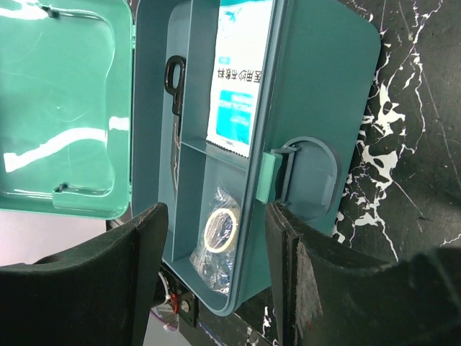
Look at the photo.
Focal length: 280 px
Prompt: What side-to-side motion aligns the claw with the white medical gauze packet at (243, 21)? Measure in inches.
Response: Right: 0.7 inches

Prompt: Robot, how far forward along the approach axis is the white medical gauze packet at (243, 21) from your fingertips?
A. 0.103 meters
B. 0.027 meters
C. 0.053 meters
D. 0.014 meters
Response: A

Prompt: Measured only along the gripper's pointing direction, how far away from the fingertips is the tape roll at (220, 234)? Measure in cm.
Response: 1.1 centimeters

